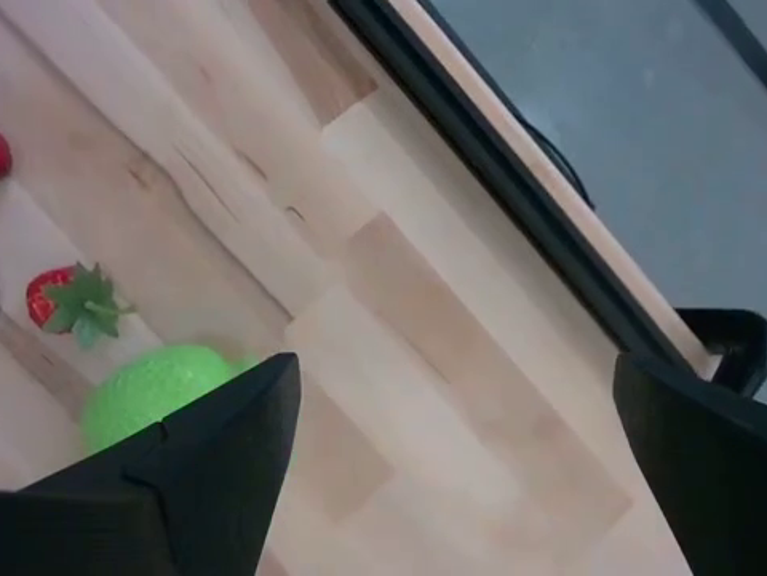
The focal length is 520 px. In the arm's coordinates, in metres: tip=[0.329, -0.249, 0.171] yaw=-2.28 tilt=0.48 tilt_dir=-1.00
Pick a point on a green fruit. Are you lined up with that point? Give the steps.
Green fruit: at (178, 373)
Going straight down, the gripper lands at: (395, 352)
Error right in the picture ≈ -0.098 m
Error up in the picture ≈ -0.008 m
Picture right, in the arm's axes = (cos(yaw), sin(yaw)) = (cos(-2.28), sin(-2.28)) = (-0.651, -0.759)
Picture up, in the arm's axes = (-sin(yaw), cos(yaw)) = (0.759, -0.651)
Move = error right · picture right + error up · picture up = -0.098 · (-0.651, -0.759) + (-0.008) · (0.759, -0.651) = (0.058, 0.080) m
Goal = tip + move = (0.329, -0.249) + (0.058, 0.080) = (0.387, -0.169) m
Length of the move = √(0.058² + 0.080²) = 0.099 m
Lined up (within 0.02 m)? 0.099 ≥ 0.02, so no
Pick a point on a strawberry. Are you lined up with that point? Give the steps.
Strawberry: at (71, 304)
Going straight down, the gripper lands at: (395, 352)
Error right in the picture ≈ -0.149 m
Error up in the picture ≈ 0.021 m
Picture right, in the arm's axes = (cos(yaw), sin(yaw)) = (cos(-2.28), sin(-2.28)) = (-0.651, -0.759)
Picture up, in the arm's axes = (-sin(yaw), cos(yaw)) = (0.759, -0.651)
Move = error right · picture right + error up · picture up = -0.149 · (-0.651, -0.759) + 0.021 · (0.759, -0.651) = (0.113, 0.099) m
Goal = tip + move = (0.329, -0.249) + (0.113, 0.099) = (0.442, -0.150) m
Length of the move = √(0.113² + 0.099²) = 0.150 m
Lined up (within 0.02 m)? 0.150 ≥ 0.02, so no
